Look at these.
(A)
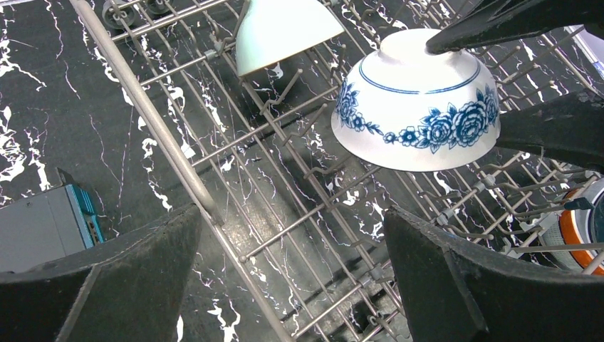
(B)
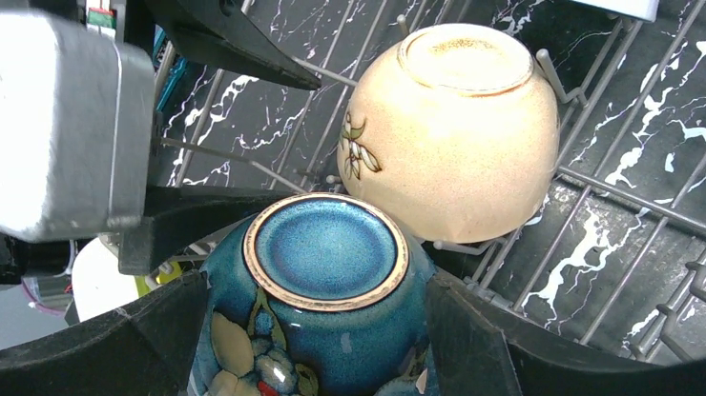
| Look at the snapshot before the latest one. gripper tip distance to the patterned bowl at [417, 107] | 95 mm |
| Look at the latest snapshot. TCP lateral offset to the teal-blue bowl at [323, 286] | Right by 3 mm |
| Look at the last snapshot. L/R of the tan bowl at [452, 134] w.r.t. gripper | Right |
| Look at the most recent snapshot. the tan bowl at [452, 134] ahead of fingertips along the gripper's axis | 58 mm |
